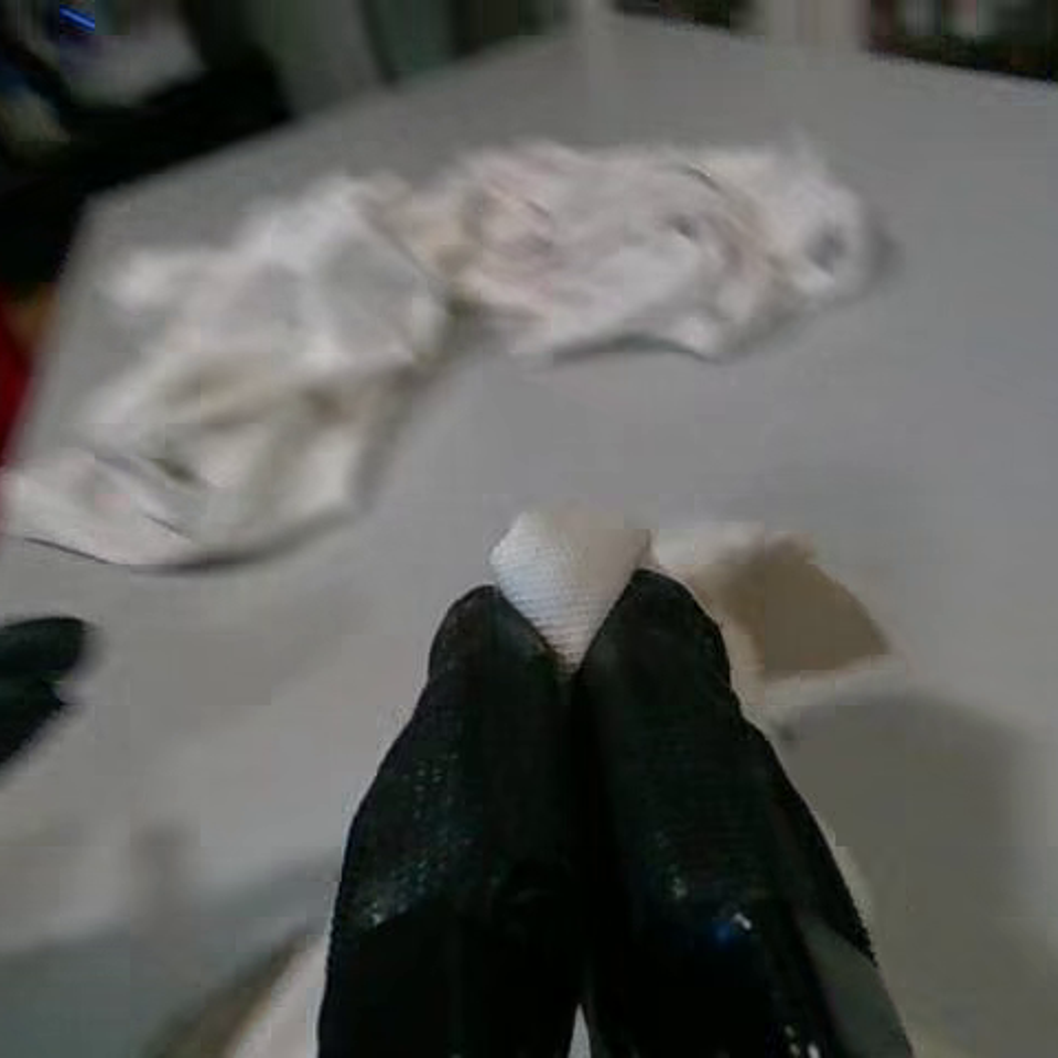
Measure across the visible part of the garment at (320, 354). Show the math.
Actual span ≈ 51.1 cm
Edges: (3, 485), (812, 152)
Apparent span = √((812 − 3)² + (485 − 152)²) = 875 px
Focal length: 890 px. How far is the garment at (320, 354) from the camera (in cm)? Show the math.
Depth = focal length × actual span ÷ apparent span = 890 × 51.1 ÷ 875 = 52.0 cm
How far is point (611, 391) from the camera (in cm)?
44.9
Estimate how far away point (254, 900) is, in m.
0.275
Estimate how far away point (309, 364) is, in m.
0.480
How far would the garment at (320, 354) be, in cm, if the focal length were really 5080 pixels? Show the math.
Depth = focal length × actual span ÷ apparent span = 5080 × 51.1 ÷ 875 = 296.7 cm
